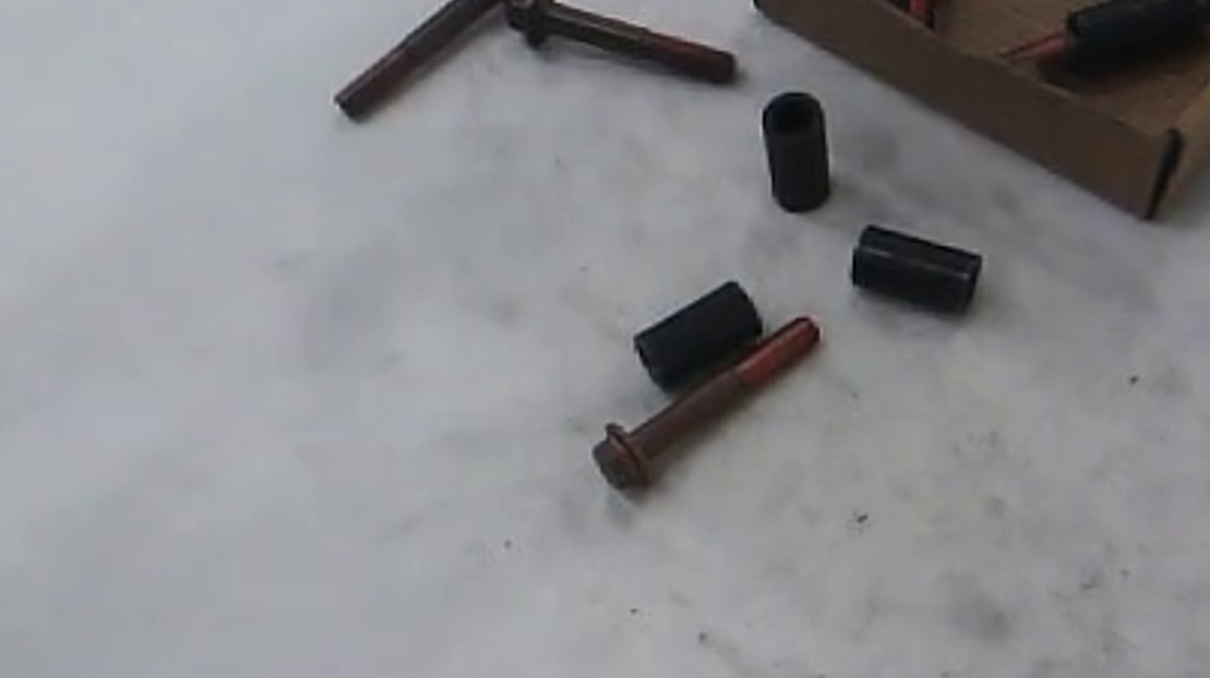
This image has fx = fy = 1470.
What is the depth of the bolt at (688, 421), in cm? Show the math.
Actual size ≈ 7.3 cm
Endpoints: (601, 473), (816, 347)
Apparent size = √((816 - 601)² + (473 - 347)²) = 249 px
Distance = focal length · actual size / apparent size = 1470 · 7.3 / 249 = 43.1 cm
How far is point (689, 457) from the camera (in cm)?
41.2
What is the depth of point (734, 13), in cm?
47.6
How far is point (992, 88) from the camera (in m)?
0.42
